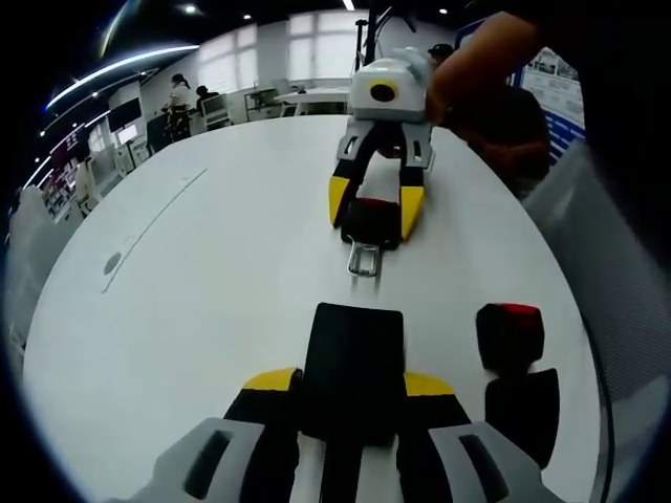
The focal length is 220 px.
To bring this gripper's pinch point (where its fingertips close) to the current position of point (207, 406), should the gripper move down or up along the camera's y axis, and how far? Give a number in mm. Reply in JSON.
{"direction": "down", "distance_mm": 33}

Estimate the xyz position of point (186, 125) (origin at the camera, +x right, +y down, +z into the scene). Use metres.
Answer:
(-2.124, -1.907, 1.913)

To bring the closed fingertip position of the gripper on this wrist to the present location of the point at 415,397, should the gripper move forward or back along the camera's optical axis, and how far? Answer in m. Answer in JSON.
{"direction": "back", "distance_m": 0.038}

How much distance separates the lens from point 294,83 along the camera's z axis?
3.07 metres

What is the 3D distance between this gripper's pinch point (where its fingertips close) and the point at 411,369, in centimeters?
4.1

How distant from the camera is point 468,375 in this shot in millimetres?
122

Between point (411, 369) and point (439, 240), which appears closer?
point (411, 369)

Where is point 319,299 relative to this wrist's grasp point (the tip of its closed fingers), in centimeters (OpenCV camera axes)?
(-2.3, -3.6, 4.7)

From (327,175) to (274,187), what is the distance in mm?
75

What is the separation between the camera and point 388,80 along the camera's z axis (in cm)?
14.8

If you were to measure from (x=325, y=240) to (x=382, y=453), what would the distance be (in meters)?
0.17

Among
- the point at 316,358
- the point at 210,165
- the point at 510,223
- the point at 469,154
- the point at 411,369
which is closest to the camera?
the point at 316,358

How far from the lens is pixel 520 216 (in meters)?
0.26

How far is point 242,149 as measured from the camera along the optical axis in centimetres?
39.6

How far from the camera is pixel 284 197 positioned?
252 millimetres

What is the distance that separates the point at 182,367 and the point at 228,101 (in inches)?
201.24

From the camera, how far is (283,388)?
85 millimetres

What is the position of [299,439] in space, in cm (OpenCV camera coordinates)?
(-2.7, 9.8, 9.8)

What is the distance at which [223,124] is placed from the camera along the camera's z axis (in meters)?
2.97

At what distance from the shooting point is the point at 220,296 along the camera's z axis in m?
0.16

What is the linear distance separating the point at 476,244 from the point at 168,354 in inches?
11.97

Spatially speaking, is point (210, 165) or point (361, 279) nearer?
point (361, 279)

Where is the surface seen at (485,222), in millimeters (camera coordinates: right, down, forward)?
(175, -57, 233)

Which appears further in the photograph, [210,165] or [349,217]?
[210,165]

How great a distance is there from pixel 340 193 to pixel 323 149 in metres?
0.22

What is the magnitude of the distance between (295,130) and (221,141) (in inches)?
8.45

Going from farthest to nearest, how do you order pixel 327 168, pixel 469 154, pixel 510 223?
pixel 469 154 → pixel 327 168 → pixel 510 223
